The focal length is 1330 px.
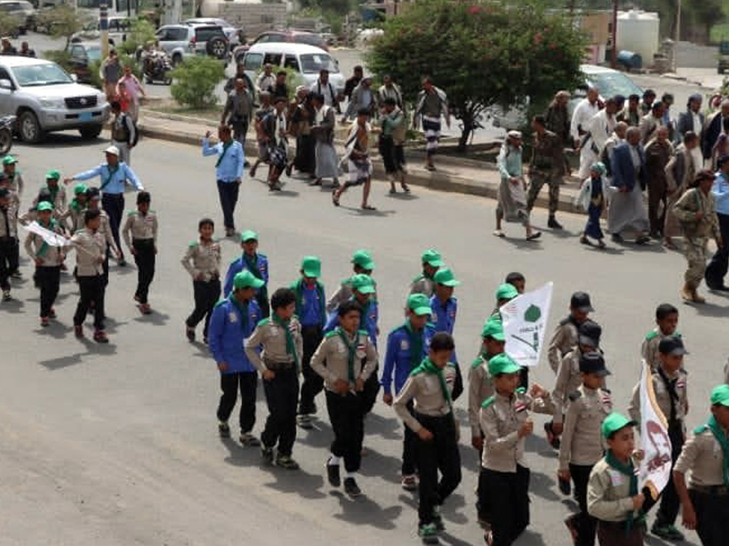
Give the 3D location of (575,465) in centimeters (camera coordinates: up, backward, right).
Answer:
(-114, -787, 124)

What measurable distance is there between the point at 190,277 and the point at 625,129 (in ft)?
19.5

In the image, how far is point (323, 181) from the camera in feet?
71.3

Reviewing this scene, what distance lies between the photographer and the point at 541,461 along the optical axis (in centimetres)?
964

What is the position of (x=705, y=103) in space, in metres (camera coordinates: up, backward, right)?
(4.80, -37.54, 9.61)

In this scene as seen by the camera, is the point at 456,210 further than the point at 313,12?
No

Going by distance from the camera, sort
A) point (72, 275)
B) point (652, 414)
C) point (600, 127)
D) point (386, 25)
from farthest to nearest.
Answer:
point (386, 25) > point (600, 127) > point (72, 275) > point (652, 414)

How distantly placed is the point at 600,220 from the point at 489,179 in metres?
4.15

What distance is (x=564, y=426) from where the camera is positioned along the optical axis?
779 centimetres

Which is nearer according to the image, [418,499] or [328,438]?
[418,499]

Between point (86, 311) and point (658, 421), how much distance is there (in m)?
7.70

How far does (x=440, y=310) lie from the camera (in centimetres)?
1002

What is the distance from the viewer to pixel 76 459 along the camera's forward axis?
979 cm

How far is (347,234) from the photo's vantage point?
17.7m

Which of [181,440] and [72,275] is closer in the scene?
[181,440]

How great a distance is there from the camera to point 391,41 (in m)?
22.8

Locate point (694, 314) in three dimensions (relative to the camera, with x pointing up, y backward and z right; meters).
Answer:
(-0.42, -13.53, 3.35)

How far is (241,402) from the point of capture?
9977 millimetres

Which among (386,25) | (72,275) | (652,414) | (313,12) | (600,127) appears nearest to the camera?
(652,414)

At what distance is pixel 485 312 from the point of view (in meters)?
13.8

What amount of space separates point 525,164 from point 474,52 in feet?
6.73

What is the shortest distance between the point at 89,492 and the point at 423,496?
95.3 inches

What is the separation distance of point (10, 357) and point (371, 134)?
13.0m
